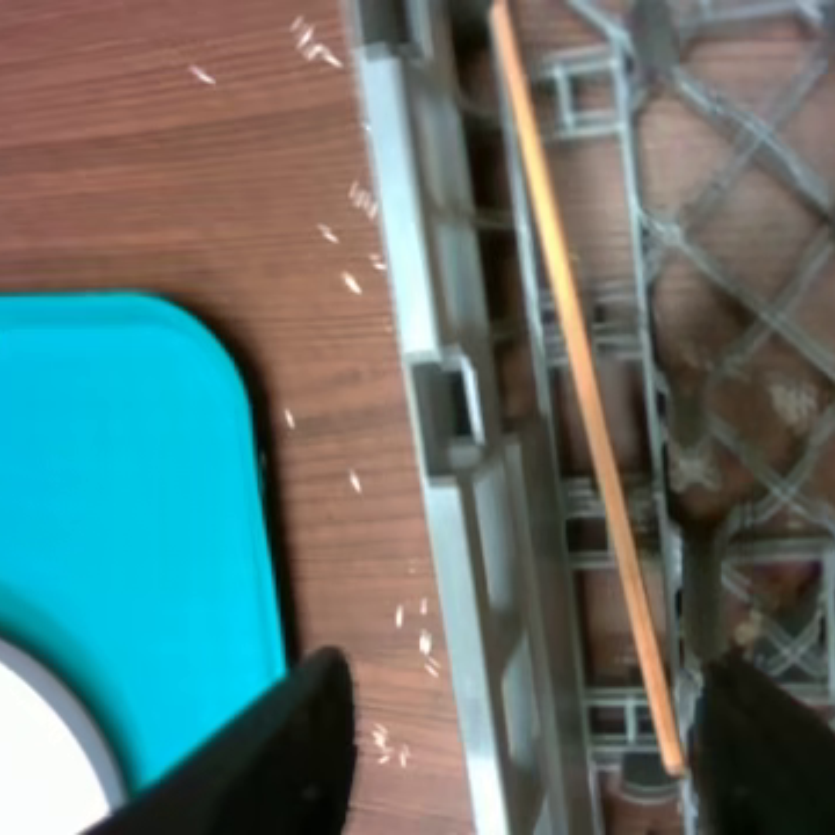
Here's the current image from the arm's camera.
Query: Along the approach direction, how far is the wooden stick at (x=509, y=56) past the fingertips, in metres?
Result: 0.180m.
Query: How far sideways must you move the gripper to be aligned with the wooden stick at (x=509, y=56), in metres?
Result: 0.006m left.
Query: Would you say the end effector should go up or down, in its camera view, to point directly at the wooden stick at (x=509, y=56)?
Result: Up.
